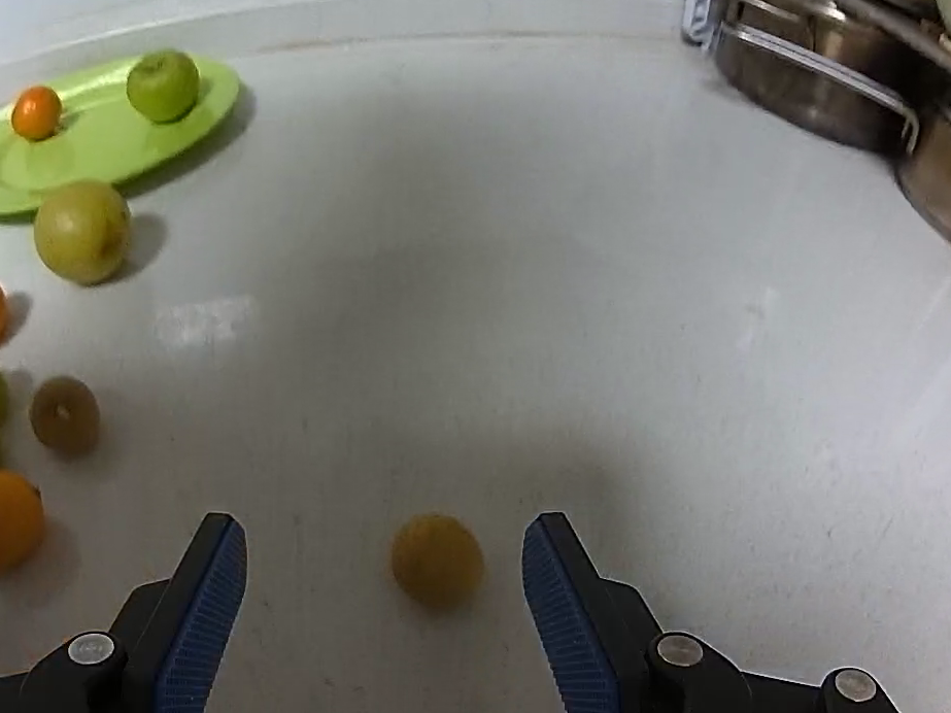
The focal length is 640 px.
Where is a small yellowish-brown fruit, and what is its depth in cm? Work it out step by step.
Pixel: (438, 559)
Edge pixels: (390, 555), (484, 571)
Span in the image = √((484 − 390)² + (571 − 555)²) = 95 px
Actual span ≈ 2.7 cm
Depth = focal length × actual span / span in the image = 640 × 2.7 / 95 = 18.2 cm
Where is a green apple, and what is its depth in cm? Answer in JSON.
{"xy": [162, 85], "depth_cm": 36.5}
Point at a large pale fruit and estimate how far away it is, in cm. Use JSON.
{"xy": [82, 232], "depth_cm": 26.0}
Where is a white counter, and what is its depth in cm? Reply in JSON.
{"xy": [479, 285], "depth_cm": 27.8}
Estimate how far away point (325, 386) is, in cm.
24.2
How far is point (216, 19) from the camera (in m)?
0.46
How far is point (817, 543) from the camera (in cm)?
18.3
